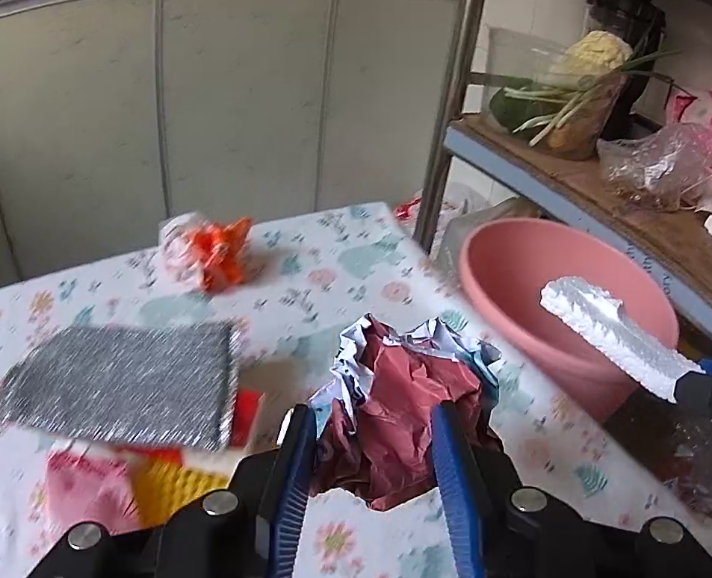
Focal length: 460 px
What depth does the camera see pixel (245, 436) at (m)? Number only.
0.210
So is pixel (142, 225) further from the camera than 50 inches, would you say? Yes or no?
No.
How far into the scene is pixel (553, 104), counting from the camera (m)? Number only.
0.557
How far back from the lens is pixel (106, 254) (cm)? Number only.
99.8
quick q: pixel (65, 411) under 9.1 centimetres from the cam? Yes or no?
No.
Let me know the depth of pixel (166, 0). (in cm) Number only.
73.4
